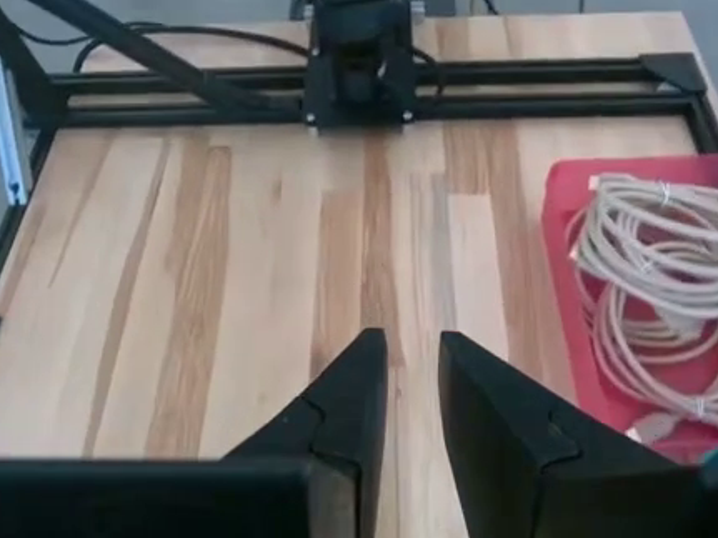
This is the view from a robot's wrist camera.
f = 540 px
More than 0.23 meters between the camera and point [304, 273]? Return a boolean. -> True
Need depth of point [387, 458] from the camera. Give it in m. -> I'd estimate 0.438 meters.
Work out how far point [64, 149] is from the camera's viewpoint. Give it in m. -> About 0.627 meters.
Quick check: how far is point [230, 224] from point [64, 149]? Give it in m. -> approx 0.239 meters
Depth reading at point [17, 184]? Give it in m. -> 0.588 meters, roughly.
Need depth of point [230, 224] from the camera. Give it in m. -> The depth is 0.561 meters.
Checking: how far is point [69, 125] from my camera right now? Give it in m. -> Estimated at 0.640 meters.
